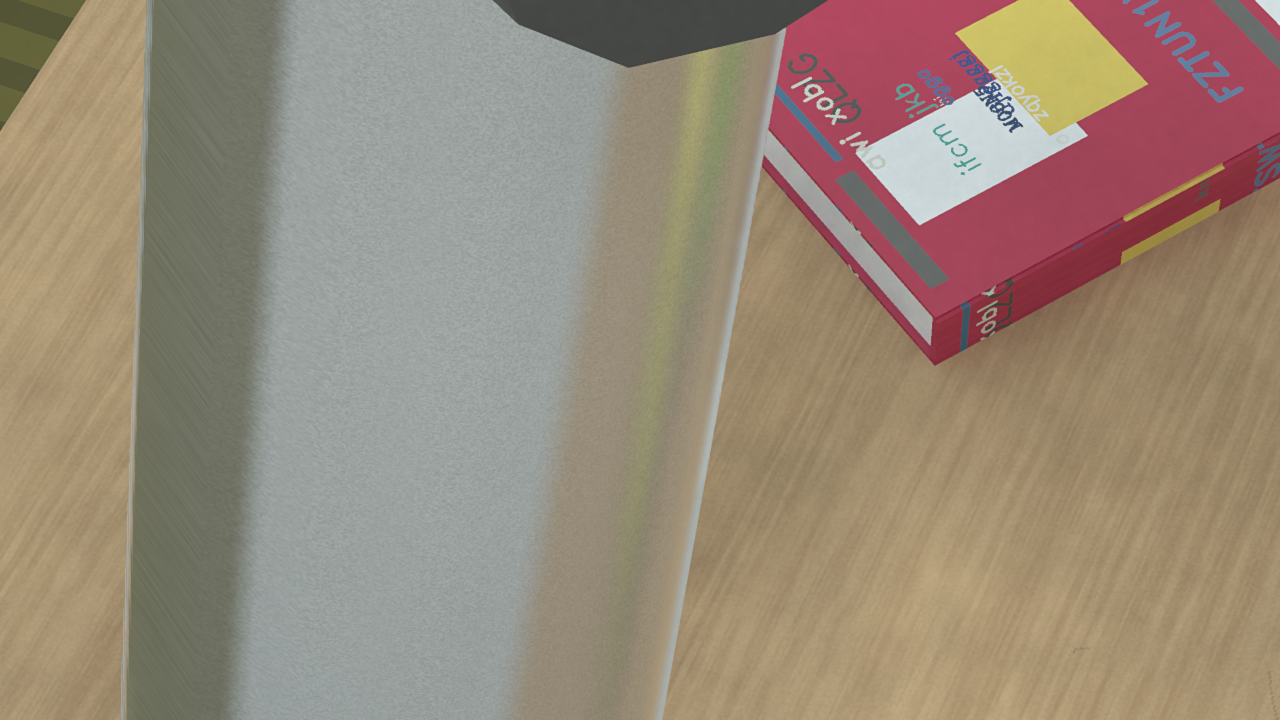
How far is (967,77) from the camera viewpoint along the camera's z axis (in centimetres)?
107.2

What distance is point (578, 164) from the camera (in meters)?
0.479

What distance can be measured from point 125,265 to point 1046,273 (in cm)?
20.9

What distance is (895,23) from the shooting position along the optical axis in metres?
1.082

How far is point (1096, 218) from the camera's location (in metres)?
1.047

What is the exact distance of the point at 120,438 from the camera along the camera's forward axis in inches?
40.68

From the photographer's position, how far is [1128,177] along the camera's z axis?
1.054m

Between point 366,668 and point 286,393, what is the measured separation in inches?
1.75

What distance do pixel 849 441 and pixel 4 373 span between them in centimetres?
19.0

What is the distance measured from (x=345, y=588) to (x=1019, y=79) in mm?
564

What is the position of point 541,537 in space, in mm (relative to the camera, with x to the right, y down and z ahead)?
(-11, 20, 524)

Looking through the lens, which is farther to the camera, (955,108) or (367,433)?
(955,108)

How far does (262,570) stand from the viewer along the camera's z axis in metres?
0.532

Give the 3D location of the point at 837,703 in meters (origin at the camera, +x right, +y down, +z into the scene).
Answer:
(0.042, 0.073, 0.990)

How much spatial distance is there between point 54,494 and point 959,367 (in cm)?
20.3

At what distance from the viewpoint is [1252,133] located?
106.1 centimetres

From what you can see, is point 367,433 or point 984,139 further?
point 984,139

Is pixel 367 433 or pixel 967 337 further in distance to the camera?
pixel 967 337

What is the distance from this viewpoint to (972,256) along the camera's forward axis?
3.415 ft

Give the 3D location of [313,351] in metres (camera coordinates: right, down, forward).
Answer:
(-0.035, -0.001, 0.501)

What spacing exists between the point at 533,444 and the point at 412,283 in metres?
0.030
